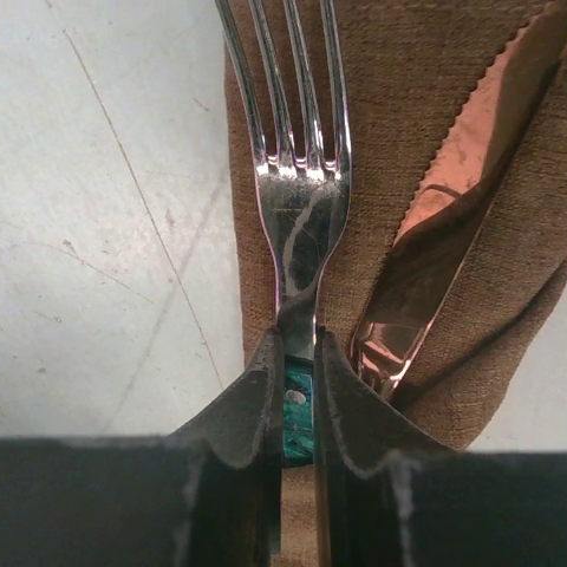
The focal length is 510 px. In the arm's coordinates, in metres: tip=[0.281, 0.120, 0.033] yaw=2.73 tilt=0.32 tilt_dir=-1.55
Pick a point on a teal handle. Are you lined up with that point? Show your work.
Teal handle: pixel (300, 375)
Going straight down, the gripper lands at: (311, 293)
Offset right in the image ≈ 0.001 m
Offset up in the image ≈ -0.005 m
Image right, in the arm's axes = (cos(yaw), sin(yaw)) = (cos(2.73), sin(2.73)) = (-0.916, 0.400)
Image up, in the arm's axes = (-sin(yaw), cos(yaw)) = (-0.400, -0.916)
Move = offset right × image right + offset up × image up = 0.001 × (-0.916, 0.400) + (-0.005) × (-0.400, -0.916) = (0.001, 0.005) m
Target = tip + move = (0.281, 0.120) + (0.001, 0.005) = (0.282, 0.125) m
Length of the move = √(0.001² + 0.005²) = 0.005 m
Lined up (within 0.02 m)? 0.005 < 0.02, so yes
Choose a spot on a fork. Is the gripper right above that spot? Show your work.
Fork: pixel (300, 180)
Going straight down, the gripper lands at: (311, 293)
Offset right in the image ≈ -0.001 m
Offset up in the image ≈ 0.049 m
Image right, in the arm's axes = (cos(yaw), sin(yaw)) = (cos(2.73), sin(2.73)) = (-0.916, 0.400)
Image up, in the arm's axes = (-sin(yaw), cos(yaw)) = (-0.400, -0.916)
Move = offset right × image right + offset up × image up = -0.001 × (-0.916, 0.400) + 0.049 × (-0.400, -0.916) = (-0.019, -0.045) m
Target = tip + move = (0.281, 0.120) + (-0.019, -0.045) = (0.262, 0.075) m
Length of the move = √((-0.019)² + (-0.045)²) = 0.049 m
Lined up (within 0.02 m)? 0.049 ≥ 0.02, so no
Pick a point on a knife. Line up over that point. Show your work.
Knife: pixel (457, 189)
Going straight down, the gripper lands at: (311, 293)
Offset right in the image ≈ 0.037 m
Offset up in the image ≈ 0.047 m
Image right, in the arm's axes = (cos(yaw), sin(yaw)) = (cos(2.73), sin(2.73)) = (-0.916, 0.400)
Image up, in the arm's axes = (-sin(yaw), cos(yaw)) = (-0.400, -0.916)
Move = offset right × image right + offset up × image up = 0.037 × (-0.916, 0.400) + 0.047 × (-0.400, -0.916) = (-0.053, -0.028) m
Target = tip + move = (0.281, 0.120) + (-0.053, -0.028) = (0.228, 0.092) m
Length of the move = √((-0.053)² + (-0.028)²) = 0.060 m
Lined up already (within 0.02 m)? 0.060 ≥ 0.02, so no
